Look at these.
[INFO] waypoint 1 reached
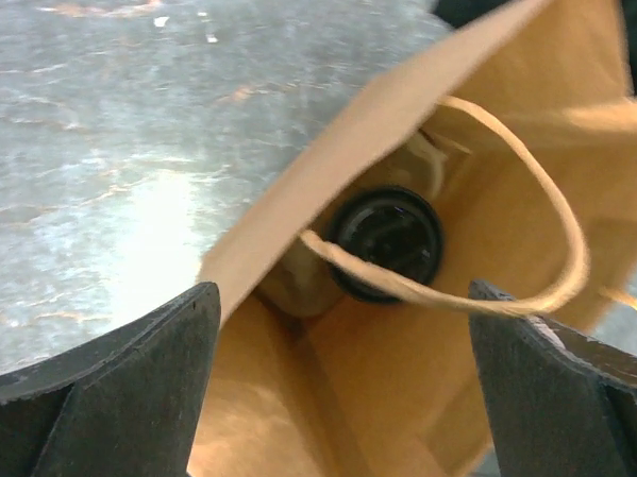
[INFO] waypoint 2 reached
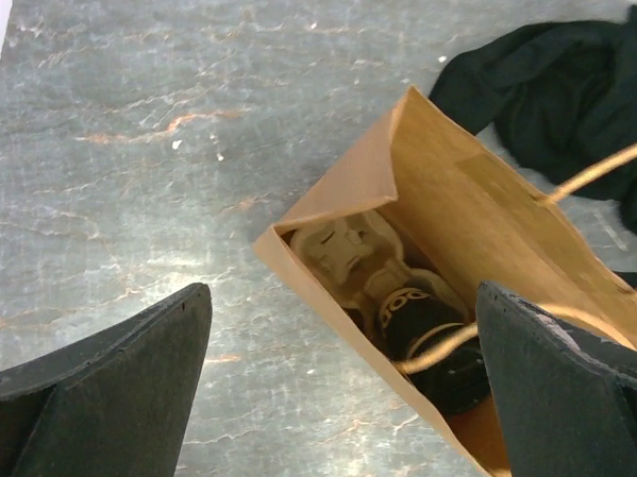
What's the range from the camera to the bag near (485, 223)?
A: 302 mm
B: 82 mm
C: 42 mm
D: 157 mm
A
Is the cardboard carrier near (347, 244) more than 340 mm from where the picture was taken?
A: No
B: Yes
B
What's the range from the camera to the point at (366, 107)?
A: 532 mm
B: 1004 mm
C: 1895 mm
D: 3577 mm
A
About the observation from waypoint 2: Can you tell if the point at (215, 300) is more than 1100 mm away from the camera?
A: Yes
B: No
B
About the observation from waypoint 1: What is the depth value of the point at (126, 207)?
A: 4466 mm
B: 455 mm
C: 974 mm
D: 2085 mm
B
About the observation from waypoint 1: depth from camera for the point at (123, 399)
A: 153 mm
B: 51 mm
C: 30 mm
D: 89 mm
D
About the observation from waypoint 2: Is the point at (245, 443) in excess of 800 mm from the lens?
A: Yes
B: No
B
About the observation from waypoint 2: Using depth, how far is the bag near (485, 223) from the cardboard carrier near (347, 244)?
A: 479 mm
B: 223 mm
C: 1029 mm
B
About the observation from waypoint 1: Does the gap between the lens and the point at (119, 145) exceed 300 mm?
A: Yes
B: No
A
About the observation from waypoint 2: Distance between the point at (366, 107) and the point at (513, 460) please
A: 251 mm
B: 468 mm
B
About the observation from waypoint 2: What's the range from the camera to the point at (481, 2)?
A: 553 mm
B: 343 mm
A
